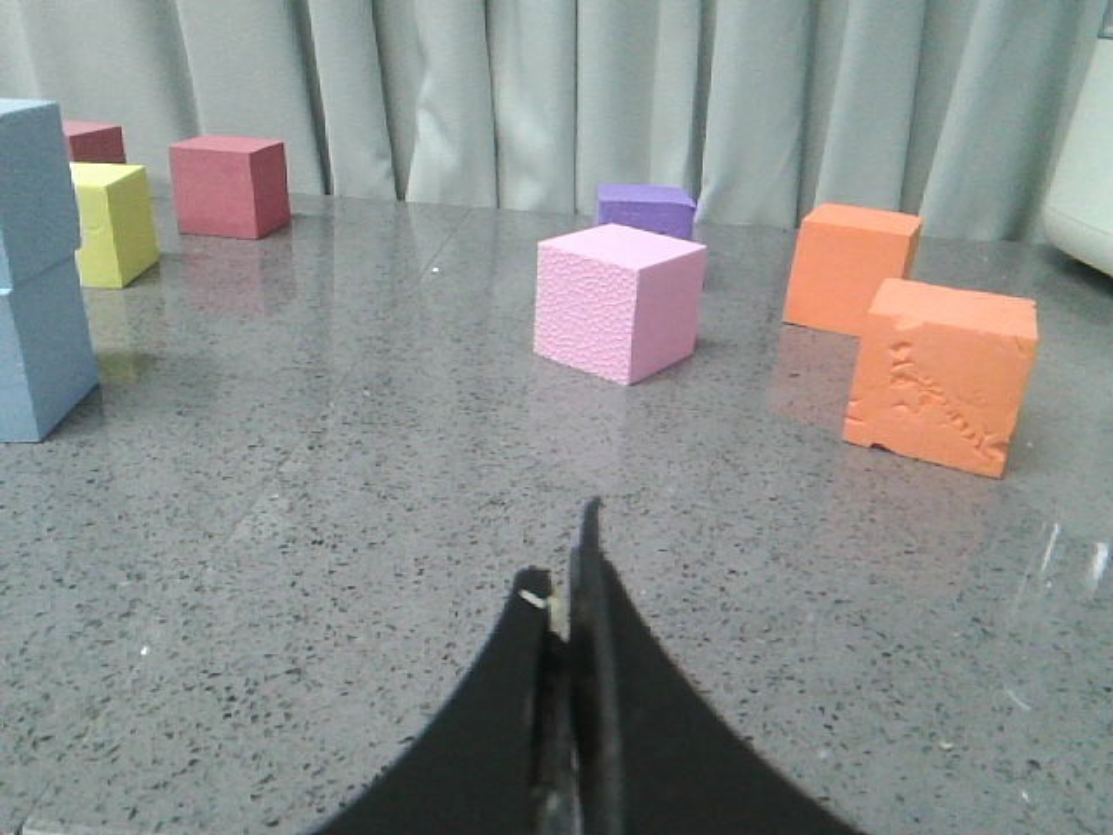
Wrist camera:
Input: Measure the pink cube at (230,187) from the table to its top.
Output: Its top is 0.06 metres up.
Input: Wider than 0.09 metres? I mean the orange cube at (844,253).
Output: No.
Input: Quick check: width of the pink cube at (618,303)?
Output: Maybe 0.08 metres.
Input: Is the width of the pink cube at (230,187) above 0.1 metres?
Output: No.
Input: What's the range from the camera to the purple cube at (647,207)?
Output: 0.53 metres, roughly.
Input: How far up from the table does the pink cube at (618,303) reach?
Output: Its top is 0.06 metres up.
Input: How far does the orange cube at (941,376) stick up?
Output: Its top is 0.06 metres up.
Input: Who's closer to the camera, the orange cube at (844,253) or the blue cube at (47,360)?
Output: The blue cube is the nearer one.
